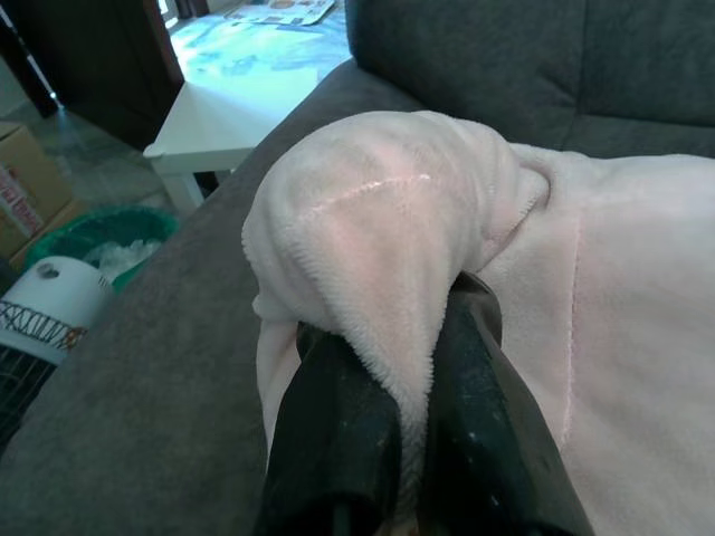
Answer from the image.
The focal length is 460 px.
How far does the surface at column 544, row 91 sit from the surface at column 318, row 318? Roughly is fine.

54 cm

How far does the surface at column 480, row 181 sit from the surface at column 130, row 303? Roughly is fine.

32 cm

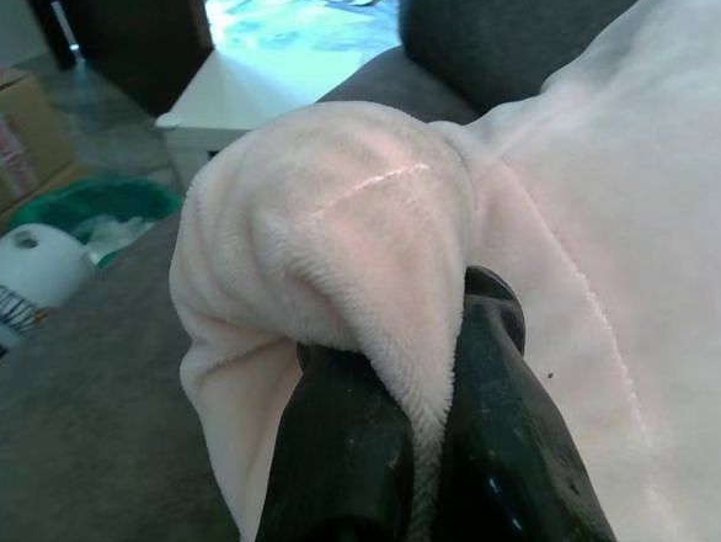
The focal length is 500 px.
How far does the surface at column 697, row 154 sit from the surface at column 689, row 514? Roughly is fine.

8 cm

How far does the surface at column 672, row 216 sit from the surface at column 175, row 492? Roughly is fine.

25 cm

